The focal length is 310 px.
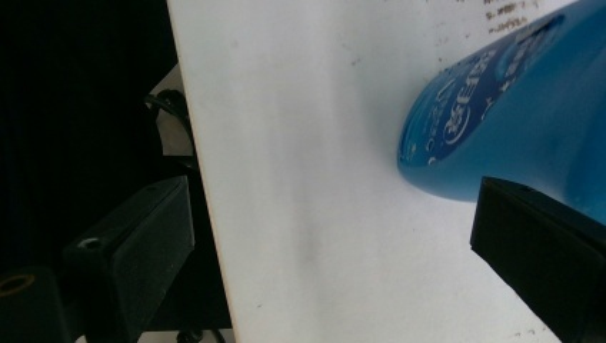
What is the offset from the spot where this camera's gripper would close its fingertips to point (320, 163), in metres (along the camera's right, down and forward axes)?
(0.004, -0.012, 0.115)

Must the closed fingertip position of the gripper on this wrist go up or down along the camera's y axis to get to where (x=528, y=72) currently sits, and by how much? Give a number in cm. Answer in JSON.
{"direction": "up", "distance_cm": 4.3}

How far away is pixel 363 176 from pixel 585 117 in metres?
0.14

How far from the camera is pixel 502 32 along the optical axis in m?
0.23

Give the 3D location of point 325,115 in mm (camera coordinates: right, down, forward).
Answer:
(16, -41, 226)

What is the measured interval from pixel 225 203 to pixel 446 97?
161 mm

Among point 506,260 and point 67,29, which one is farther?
point 67,29

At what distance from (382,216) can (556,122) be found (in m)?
0.14

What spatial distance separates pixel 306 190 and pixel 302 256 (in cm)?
4.9

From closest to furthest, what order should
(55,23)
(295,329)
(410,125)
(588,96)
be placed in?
(588,96)
(410,125)
(295,329)
(55,23)

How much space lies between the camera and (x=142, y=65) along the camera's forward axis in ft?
1.23

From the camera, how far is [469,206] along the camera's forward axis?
0.23m

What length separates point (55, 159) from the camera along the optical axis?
1.059ft

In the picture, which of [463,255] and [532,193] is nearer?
[532,193]

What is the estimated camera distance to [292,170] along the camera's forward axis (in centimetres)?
22.7

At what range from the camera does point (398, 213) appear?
0.753ft

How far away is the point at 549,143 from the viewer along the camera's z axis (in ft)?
0.34

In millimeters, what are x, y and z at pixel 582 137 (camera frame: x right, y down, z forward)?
(83, -10, 92)

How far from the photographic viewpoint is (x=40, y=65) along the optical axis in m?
0.33

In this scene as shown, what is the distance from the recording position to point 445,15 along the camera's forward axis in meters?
0.22

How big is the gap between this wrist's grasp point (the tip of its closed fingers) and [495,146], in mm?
71

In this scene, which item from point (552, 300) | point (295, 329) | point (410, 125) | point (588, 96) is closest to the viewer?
point (552, 300)

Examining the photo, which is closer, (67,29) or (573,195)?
(573,195)

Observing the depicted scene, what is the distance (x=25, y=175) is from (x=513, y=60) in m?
0.41

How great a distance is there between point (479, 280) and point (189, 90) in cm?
25.7

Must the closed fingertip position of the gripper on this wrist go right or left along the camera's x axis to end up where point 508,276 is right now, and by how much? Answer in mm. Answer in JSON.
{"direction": "right", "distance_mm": 46}

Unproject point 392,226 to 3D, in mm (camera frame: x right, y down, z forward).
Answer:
(66, 41, 230)
